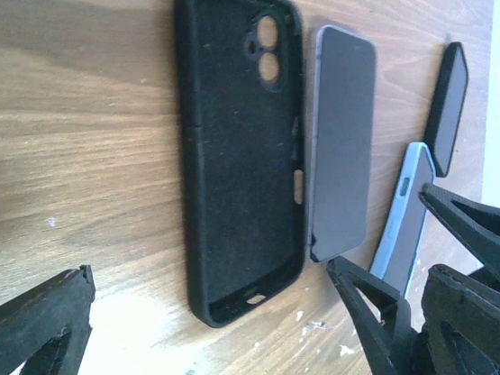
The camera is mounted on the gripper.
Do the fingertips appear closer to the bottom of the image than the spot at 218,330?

no

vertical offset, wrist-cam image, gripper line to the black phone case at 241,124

1.6 cm up

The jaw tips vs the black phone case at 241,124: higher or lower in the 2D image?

lower

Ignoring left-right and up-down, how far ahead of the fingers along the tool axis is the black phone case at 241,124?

about 8.6 cm

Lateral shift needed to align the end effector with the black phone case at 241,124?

0.6 cm left

